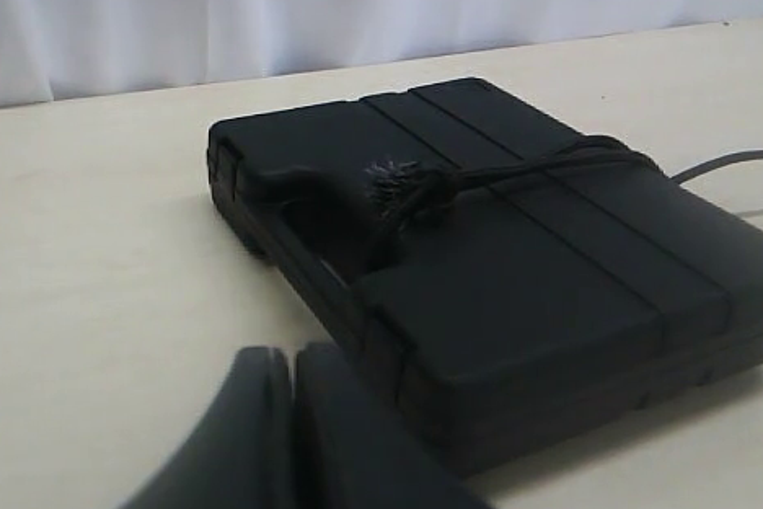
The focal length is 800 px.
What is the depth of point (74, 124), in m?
0.62
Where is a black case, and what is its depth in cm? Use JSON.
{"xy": [573, 296], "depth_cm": 34.8}
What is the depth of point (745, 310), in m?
0.36
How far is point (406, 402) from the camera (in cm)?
32.4
